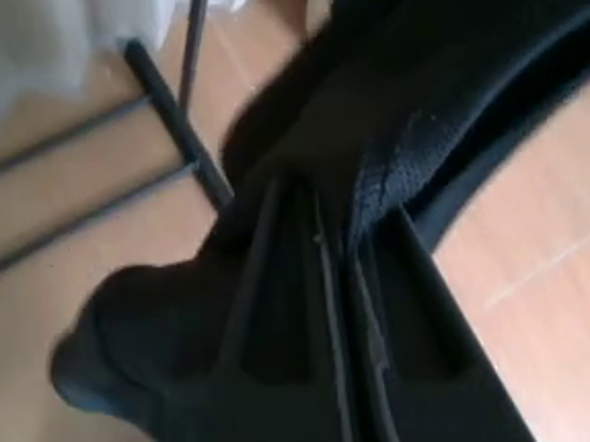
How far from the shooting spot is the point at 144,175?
51.29 inches

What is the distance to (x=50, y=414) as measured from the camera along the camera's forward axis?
114.4 centimetres

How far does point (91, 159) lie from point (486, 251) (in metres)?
0.823

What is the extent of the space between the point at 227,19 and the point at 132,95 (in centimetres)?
27.5

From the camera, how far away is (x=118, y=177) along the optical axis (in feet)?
4.237

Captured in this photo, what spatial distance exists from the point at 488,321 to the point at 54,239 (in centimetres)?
86.2

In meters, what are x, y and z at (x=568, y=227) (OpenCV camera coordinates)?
(0.592, 0.013, 1.478)

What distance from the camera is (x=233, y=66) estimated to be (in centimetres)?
141.5

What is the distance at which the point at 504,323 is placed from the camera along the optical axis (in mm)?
1381

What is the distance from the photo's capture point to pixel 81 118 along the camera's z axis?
4.290 ft

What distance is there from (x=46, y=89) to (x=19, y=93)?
0.176 ft

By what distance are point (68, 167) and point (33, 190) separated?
0.077m

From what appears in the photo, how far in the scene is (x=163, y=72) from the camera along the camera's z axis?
1.373 meters

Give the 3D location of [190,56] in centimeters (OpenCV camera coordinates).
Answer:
(-16.3, -25.5, 103.2)

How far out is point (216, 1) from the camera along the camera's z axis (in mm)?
1377

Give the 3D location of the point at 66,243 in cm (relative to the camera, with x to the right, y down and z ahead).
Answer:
(-42.4, 4.1, 123.5)

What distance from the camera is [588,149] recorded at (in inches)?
60.97
